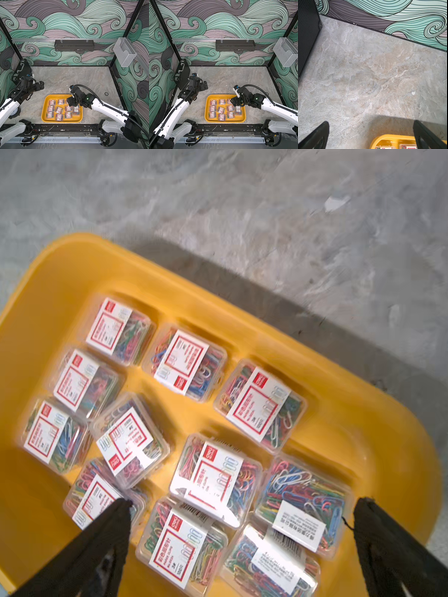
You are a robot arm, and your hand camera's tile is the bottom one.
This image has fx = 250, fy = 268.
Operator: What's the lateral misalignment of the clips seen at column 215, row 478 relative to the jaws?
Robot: 19 millimetres to the left
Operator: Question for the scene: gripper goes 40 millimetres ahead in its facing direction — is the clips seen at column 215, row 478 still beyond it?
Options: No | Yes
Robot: Yes
